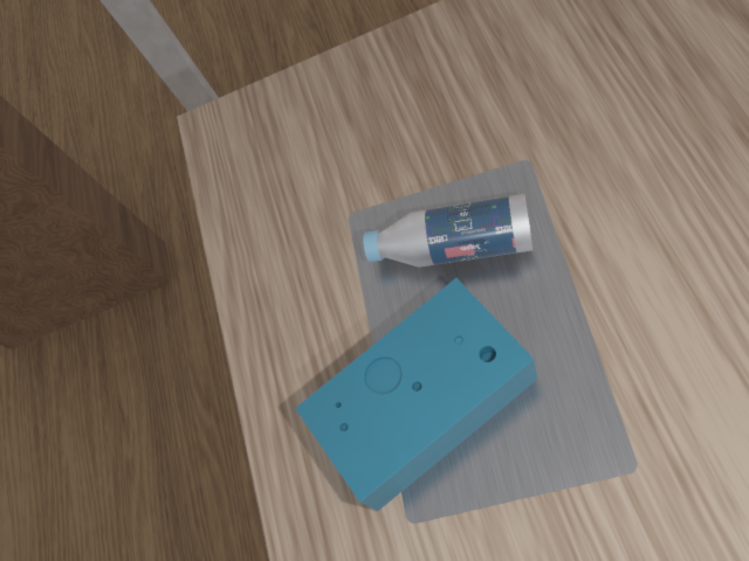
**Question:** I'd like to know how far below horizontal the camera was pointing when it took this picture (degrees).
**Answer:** 61°.

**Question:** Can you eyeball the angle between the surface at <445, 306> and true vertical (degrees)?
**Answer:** 90°.

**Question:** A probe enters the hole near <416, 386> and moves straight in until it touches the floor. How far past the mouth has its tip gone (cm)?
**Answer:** 0.6 cm.

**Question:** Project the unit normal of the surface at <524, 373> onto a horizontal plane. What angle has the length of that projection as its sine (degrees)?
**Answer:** 89°.

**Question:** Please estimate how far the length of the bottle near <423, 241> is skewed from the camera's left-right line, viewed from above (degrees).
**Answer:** 2°.

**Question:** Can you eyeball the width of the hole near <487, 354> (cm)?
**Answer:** 1.5 cm.

